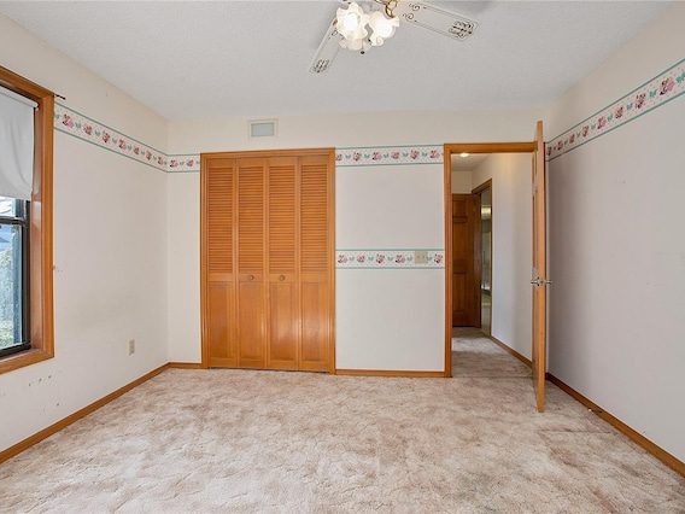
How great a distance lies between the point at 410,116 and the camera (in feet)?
10.3

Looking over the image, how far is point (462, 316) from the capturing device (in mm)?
5293

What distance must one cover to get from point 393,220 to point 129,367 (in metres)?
2.57

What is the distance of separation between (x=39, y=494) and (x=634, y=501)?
2.72 meters

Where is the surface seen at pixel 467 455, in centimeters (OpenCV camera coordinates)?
(69, 109, 190)

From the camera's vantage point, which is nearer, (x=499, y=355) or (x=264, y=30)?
(x=264, y=30)

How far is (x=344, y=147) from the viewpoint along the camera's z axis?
3.19m

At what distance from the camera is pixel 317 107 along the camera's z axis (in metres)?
3.07

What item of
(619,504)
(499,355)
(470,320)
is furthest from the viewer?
(470,320)

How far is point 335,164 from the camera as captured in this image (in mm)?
3193

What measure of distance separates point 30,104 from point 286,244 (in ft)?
6.47

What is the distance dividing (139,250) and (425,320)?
8.49 ft

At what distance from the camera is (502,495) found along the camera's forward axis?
159 cm

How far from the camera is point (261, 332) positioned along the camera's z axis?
330cm

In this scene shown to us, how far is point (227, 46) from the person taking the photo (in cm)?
212

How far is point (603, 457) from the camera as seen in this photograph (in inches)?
74.2

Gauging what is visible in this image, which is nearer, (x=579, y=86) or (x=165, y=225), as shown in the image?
(x=579, y=86)

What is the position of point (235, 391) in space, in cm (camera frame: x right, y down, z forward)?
(-87, 109, 277)

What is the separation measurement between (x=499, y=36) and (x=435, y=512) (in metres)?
2.54

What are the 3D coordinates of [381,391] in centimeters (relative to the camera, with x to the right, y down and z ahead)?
(32, 109, 278)

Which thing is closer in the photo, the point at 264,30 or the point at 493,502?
the point at 493,502

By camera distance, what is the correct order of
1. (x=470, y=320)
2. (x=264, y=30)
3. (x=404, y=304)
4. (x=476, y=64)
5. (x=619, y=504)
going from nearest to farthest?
(x=619, y=504) → (x=264, y=30) → (x=476, y=64) → (x=404, y=304) → (x=470, y=320)

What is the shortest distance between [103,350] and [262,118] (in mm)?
2361
